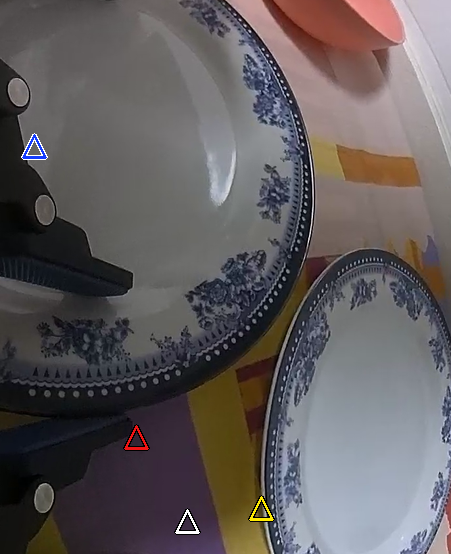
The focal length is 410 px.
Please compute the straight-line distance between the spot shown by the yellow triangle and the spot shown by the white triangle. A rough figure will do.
Around 4 cm.
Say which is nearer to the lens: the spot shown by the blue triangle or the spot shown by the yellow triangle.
Looks like the spot shown by the blue triangle.
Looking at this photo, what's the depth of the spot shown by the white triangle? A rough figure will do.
The depth is 13 cm.
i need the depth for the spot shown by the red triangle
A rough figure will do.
The spot shown by the red triangle sits about 13 cm away.
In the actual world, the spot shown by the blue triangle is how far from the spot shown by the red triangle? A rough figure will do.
~11 cm
